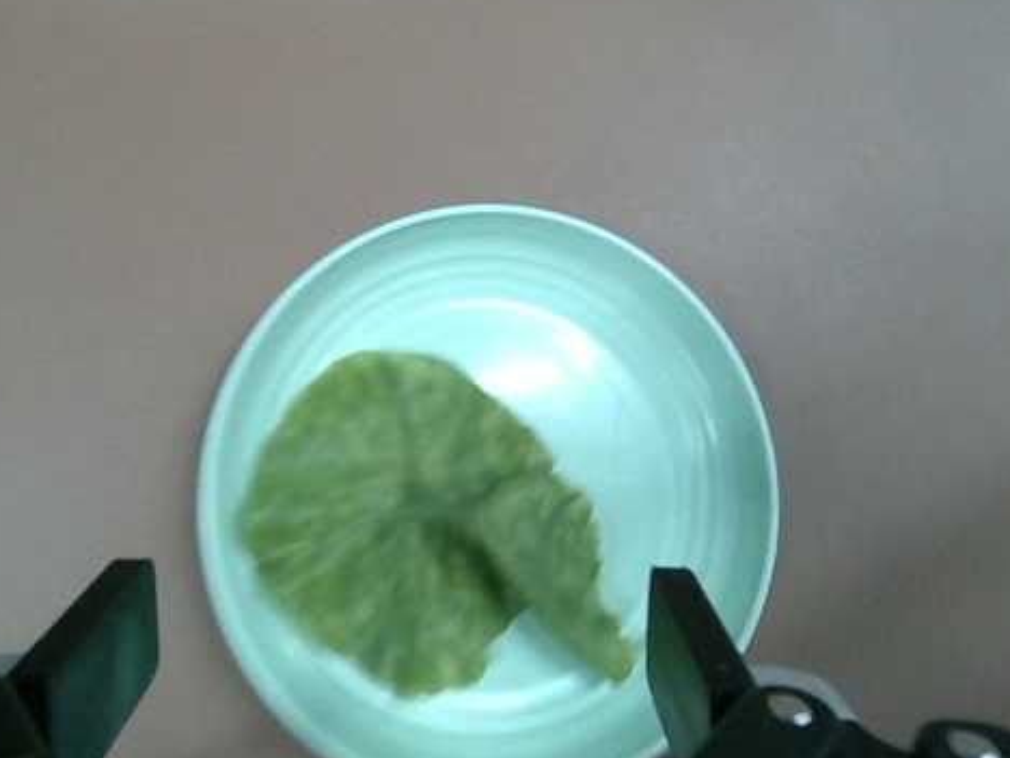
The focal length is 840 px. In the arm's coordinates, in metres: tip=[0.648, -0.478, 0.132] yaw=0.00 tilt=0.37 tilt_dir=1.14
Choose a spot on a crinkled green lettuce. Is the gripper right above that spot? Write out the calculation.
Crinkled green lettuce: at (408, 517)
Spot straight below the gripper: (368, 564)
Offset right in the image ~ 0.014 m
Offset up in the image ~ 0.016 m
Image right, in the arm's axes = (cos(yaw), sin(yaw)) = (cos(0.00), sin(0.00)) = (1.000, 0.000)
Image up, in the arm's axes = (-sin(yaw), cos(yaw)) = (0.000, 1.000)
Move = offset right * image right + offset up * image up = 0.014 * (1.000, 0.000) + 0.016 * (0.000, 1.000) = (0.014, 0.016) m
Goal = tip + move = (0.648, -0.478) + (0.014, 0.016) = (0.662, -0.462) m
Length of the move = sqrt(0.014**2 + 0.016**2) = 0.021 m
Lined up (within 0.02 m)? 0.021 >= 0.02, so no
